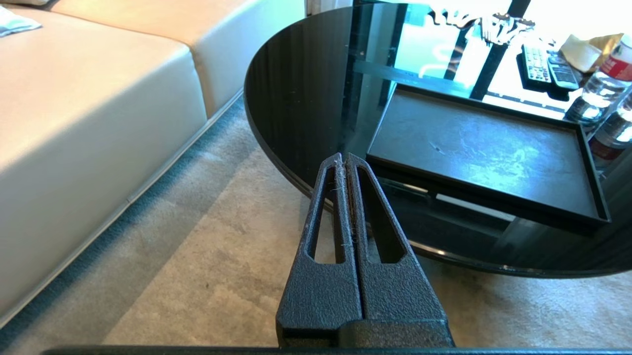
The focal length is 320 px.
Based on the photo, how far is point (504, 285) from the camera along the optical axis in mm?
855

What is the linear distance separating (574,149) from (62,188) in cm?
97.4

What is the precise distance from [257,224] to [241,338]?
1.069 feet

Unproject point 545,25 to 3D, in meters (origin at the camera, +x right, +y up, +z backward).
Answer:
(0.681, 0.474, -0.944)

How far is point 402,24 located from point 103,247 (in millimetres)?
1065

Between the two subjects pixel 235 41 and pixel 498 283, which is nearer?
pixel 498 283

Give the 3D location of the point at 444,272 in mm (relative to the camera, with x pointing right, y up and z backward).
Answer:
(351, -242, -877)

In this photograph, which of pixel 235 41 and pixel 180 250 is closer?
pixel 180 250

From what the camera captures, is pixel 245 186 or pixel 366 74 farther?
pixel 245 186

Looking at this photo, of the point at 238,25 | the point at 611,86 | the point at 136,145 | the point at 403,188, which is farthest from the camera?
the point at 238,25

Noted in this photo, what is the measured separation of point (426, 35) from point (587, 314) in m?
0.839

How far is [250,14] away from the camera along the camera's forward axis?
109.3cm

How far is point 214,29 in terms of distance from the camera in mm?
953

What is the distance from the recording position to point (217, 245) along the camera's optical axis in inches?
36.10

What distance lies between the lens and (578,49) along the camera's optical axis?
30.58 inches

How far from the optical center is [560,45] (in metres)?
0.860

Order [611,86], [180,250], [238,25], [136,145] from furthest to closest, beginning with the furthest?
[238,25] → [180,250] → [136,145] → [611,86]

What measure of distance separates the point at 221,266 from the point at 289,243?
195mm

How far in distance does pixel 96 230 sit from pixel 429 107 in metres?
0.809

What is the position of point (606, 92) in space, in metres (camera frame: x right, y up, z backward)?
(0.588, 0.188, -0.646)

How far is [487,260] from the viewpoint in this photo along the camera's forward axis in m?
0.415

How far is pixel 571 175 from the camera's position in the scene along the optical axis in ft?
1.704

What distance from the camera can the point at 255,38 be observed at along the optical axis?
1.169 meters
